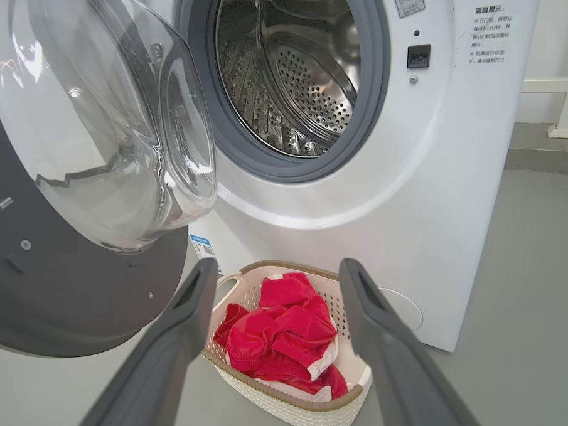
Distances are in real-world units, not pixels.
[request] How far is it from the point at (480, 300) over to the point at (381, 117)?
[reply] Approx. 0.450 m
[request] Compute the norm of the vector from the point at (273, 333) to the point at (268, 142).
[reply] Approx. 0.316 m
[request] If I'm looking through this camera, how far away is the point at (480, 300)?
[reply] Approx. 0.611 m
